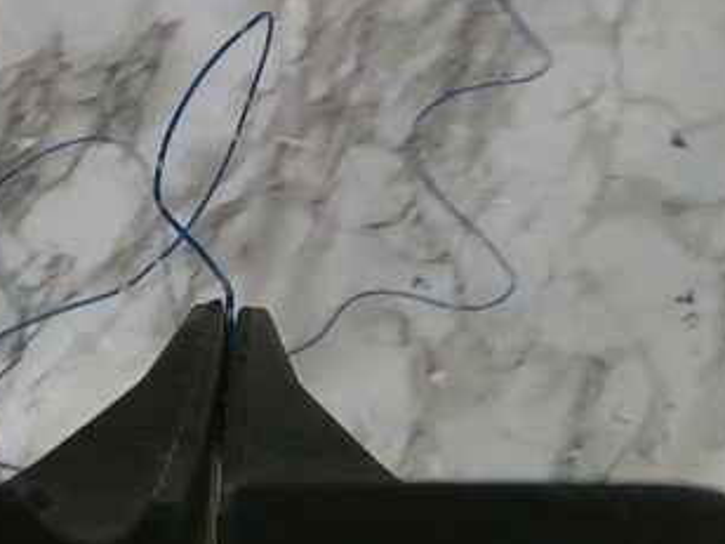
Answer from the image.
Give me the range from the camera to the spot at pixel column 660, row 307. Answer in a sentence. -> I'd say 477 mm.
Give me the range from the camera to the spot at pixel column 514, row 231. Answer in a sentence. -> I'd say 461 mm.
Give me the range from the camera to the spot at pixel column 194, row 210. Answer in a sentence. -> I'd say 428 mm.
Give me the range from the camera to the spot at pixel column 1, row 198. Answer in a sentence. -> I'd say 409 mm.
